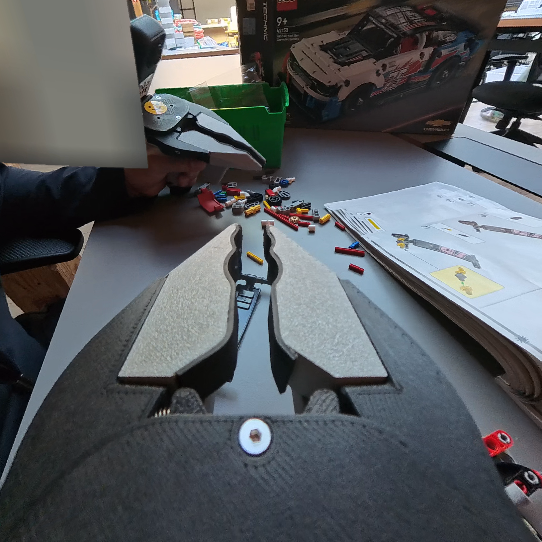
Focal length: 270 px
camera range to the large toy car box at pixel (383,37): 478 millimetres.
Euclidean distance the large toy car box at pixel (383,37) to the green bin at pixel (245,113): 325 millimetres.
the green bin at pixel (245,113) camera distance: 390 millimetres.
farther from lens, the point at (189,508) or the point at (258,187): The point at (258,187).
